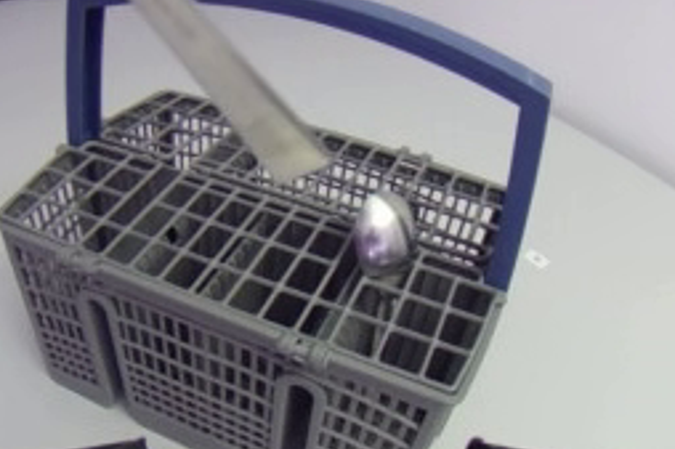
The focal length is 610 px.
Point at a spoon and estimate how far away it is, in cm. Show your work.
Position in the image: (386, 232)
Opposite edges: (385, 192), (385, 274)
Apparent span = 274 − 192 = 82 px
Real span ≈ 3.2 cm
Depth = focal length × real span / apparent span = 610 × 3.2 / 82 = 23.8 cm
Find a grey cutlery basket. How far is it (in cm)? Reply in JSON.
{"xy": [205, 306], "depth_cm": 21.8}
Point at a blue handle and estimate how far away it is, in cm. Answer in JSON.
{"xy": [344, 17], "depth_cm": 19.5}
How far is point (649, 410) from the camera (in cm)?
35.5
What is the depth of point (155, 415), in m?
0.30
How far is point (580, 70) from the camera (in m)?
0.62
